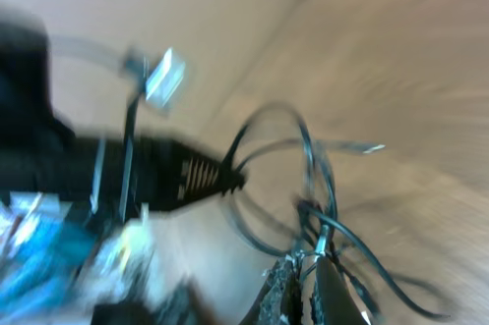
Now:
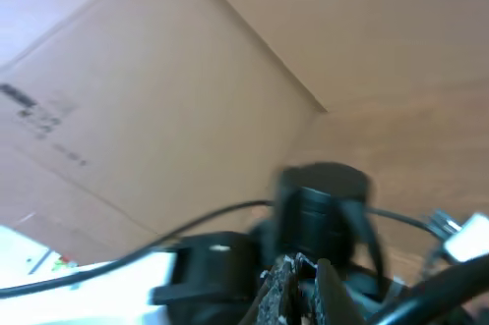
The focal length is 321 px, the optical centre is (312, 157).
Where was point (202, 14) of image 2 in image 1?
out of view
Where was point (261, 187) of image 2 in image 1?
[238, 77]
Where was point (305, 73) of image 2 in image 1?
out of view
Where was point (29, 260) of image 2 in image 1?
hidden
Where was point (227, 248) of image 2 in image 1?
moved
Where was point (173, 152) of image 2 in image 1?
[137, 28]
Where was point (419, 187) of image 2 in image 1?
[401, 82]
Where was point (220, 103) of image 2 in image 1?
out of view
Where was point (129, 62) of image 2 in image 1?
out of view
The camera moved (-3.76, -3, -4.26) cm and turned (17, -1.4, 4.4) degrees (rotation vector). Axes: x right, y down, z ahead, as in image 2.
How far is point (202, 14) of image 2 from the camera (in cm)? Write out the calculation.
In image 1: out of view, so can't triangulate
Depth ≈ 92.7 cm
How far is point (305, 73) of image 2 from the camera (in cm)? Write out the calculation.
In image 1: out of view, so can't triangulate
Depth ≈ 95.9 cm
